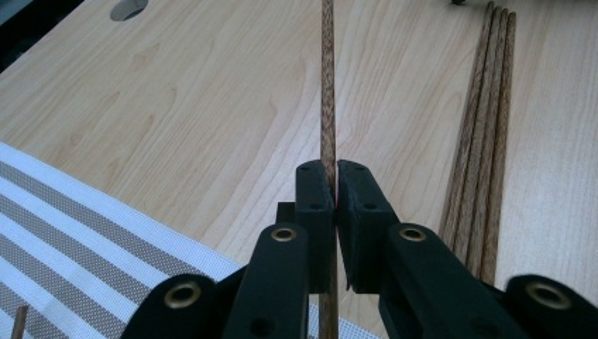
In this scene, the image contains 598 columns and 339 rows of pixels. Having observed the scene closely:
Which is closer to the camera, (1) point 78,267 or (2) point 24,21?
(1) point 78,267

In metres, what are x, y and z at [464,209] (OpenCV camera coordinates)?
(0.094, 0.023, 0.174)

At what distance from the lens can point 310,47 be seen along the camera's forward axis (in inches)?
10.50

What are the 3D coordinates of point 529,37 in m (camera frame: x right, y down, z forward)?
(0.172, -0.099, 0.226)

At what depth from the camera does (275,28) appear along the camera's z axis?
0.288m

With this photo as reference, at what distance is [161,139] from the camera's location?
9.80 inches

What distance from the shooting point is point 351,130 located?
21.7cm

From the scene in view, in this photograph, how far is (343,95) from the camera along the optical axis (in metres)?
0.234

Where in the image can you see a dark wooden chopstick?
(327, 85)

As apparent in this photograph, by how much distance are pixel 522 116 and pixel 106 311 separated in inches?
11.49

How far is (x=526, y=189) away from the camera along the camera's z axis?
0.573ft

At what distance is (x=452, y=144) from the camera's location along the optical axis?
0.647 ft

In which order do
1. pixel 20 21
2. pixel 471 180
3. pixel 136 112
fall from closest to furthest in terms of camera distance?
1. pixel 471 180
2. pixel 136 112
3. pixel 20 21

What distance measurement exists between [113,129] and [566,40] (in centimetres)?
36.2

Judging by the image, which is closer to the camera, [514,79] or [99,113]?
[514,79]

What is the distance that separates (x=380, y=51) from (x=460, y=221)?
0.149 meters

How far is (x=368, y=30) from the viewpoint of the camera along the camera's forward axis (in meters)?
0.263

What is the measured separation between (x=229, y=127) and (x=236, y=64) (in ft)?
0.231
